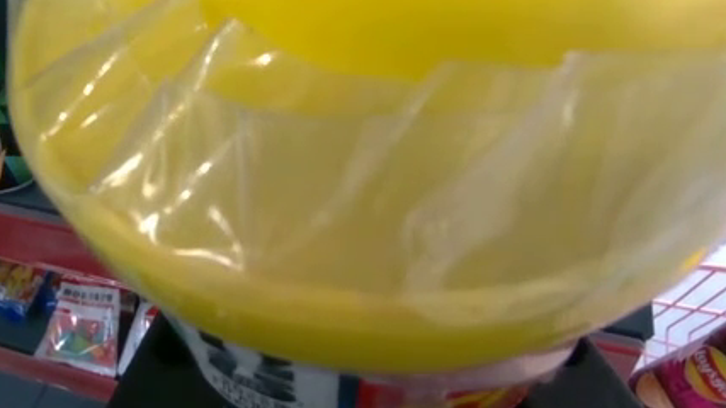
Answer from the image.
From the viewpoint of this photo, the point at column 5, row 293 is 0.765 m away.
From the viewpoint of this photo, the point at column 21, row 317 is 0.756 m away.
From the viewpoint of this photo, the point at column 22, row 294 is 0.764 m away.
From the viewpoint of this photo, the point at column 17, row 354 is 0.742 m away.
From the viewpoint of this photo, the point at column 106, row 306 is 0.742 m away.
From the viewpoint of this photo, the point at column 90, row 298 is 0.750 m away.
